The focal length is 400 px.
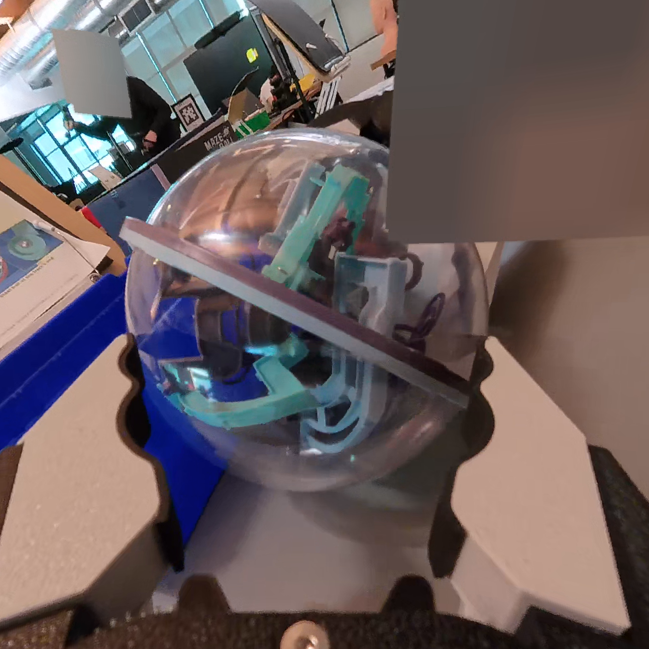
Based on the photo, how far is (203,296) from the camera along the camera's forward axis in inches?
4.91

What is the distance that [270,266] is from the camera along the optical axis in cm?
12.6

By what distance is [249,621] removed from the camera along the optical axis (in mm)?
48

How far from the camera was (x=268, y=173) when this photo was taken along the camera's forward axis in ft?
0.47

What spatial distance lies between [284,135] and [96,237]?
15.90 inches

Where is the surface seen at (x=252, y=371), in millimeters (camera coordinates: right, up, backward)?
(-22, -15, -124)

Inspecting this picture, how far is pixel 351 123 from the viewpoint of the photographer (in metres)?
0.26

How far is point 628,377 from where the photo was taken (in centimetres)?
18.9

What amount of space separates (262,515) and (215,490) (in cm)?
4.8

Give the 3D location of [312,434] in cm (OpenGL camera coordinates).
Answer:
(-0.4, -3.6, -12.6)

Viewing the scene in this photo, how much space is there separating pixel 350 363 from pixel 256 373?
0.096 feet

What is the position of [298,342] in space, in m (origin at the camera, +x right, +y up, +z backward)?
(-0.008, -0.006, -0.119)

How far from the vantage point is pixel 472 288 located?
145 mm

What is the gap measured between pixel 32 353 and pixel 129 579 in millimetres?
359

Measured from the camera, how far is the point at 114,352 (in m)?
0.11

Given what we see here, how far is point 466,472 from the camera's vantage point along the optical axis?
0.08 metres

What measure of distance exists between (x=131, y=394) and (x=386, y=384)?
7.1 cm

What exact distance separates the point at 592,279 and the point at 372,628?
0.873ft
